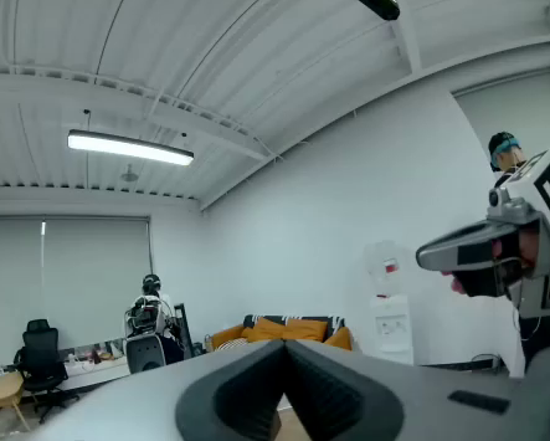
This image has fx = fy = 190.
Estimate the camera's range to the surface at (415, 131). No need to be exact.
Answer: ~5 feet
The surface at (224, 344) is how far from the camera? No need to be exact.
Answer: ~7 feet
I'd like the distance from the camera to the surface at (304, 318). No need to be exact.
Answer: ~7 feet
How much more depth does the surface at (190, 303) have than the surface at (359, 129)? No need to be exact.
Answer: ~4 feet
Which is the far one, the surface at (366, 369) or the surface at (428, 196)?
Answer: the surface at (428, 196)
